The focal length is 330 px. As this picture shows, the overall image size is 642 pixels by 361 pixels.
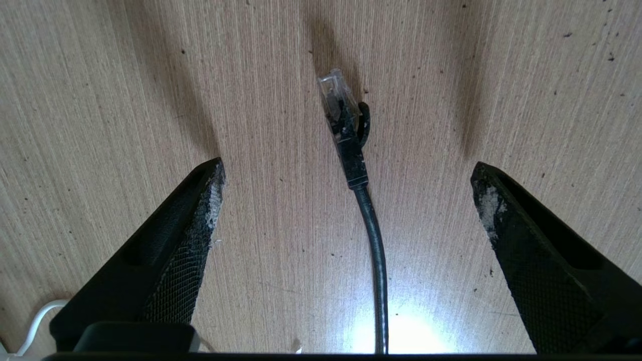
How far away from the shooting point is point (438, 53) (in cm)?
11.0

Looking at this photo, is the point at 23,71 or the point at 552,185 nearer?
the point at 23,71

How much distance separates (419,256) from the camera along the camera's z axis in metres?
0.15

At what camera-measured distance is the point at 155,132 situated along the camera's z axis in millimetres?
120

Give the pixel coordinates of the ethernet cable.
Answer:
(373, 250)

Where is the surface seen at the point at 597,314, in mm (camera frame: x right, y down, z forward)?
(58, 27, 69)

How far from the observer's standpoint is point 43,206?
13.4cm

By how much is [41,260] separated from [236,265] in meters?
0.09

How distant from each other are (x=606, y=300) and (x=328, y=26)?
0.336 feet

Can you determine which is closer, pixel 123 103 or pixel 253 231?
pixel 123 103

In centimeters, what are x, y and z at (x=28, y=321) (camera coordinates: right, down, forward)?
(-14.8, 6.9, 16.5)

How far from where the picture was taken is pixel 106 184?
12.9cm

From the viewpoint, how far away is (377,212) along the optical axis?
0.456ft

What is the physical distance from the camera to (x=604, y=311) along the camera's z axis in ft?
0.22

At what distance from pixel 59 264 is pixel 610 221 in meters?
0.25

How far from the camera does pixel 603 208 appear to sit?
14.0 centimetres

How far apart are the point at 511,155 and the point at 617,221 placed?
0.209 ft

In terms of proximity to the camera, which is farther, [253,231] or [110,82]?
[253,231]
